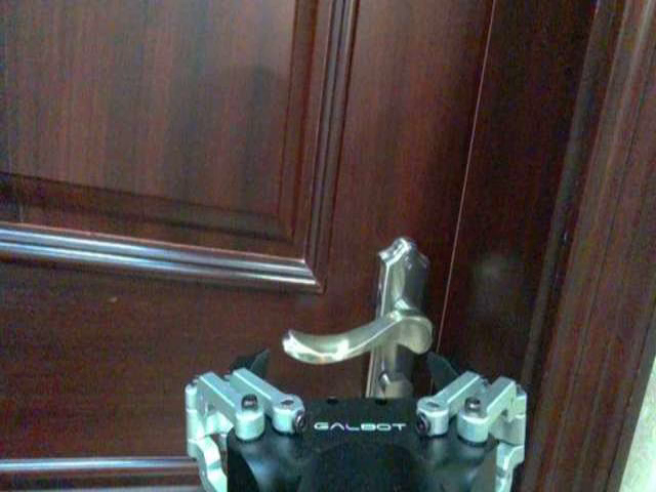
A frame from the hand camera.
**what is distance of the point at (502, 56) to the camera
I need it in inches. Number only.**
9.9

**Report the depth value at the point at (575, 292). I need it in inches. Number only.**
7.9

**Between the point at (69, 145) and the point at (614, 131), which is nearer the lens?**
point at (614, 131)

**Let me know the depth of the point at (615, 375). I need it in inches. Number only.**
8.1

